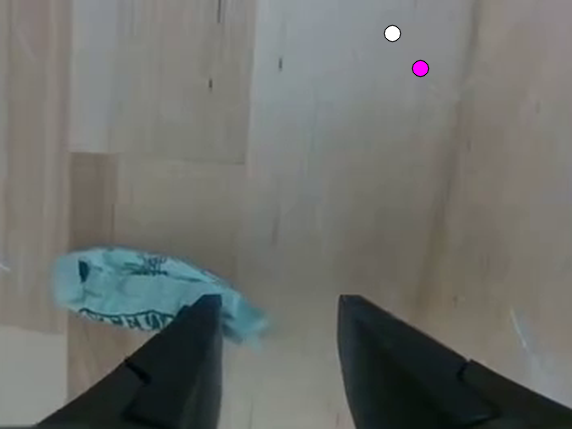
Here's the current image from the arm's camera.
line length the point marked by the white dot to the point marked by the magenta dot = 0.9 centimetres
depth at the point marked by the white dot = 10.9 centimetres
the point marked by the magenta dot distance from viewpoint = 10.9 centimetres
